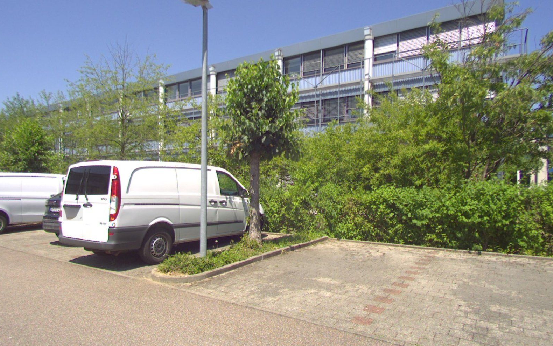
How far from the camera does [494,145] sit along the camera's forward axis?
948 cm

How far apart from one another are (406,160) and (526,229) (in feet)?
9.06

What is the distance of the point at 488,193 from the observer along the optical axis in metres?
7.43

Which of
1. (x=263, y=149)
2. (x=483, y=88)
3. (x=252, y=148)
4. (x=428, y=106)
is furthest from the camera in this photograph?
(x=428, y=106)

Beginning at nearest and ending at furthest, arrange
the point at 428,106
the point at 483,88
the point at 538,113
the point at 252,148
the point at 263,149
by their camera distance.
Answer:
the point at 252,148, the point at 263,149, the point at 483,88, the point at 538,113, the point at 428,106

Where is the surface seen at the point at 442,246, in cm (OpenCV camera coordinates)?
(370, 161, 805)

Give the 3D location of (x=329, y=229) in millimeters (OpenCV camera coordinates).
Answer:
(1402, 1486, 9457)

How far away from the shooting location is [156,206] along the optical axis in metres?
6.21

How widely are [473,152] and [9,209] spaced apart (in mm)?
13039

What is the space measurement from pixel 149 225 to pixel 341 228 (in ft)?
16.4

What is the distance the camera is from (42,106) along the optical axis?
28.8 meters

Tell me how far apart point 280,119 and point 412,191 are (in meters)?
4.00

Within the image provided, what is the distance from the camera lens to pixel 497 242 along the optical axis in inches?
304

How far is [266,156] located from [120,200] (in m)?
3.01

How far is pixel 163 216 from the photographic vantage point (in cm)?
632

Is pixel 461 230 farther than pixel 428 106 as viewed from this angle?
No

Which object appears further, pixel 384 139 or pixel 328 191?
pixel 328 191

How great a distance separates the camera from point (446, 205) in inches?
309

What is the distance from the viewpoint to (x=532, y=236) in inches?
284

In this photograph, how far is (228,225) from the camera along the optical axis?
26.3 feet

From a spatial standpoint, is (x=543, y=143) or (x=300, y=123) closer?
(x=300, y=123)

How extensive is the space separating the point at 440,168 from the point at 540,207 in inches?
89.5

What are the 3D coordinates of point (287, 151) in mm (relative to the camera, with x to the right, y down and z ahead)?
(237, -440, 7472)
